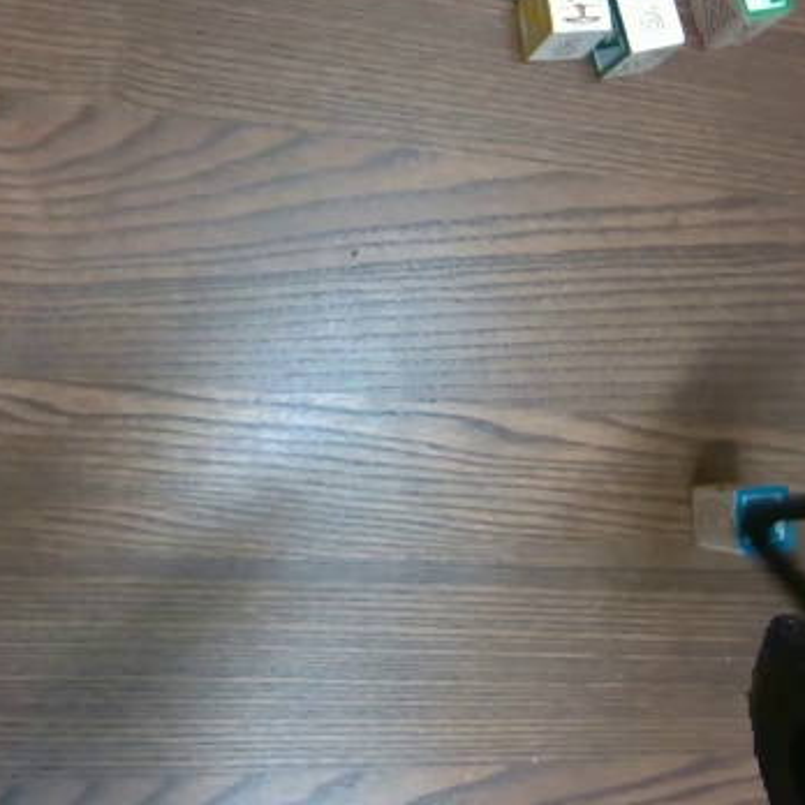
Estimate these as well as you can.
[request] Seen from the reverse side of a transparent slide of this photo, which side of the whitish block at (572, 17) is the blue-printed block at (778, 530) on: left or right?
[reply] left
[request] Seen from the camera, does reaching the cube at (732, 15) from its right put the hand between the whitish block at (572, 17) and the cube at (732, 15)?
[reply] no
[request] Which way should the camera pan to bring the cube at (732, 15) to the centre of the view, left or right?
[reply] right
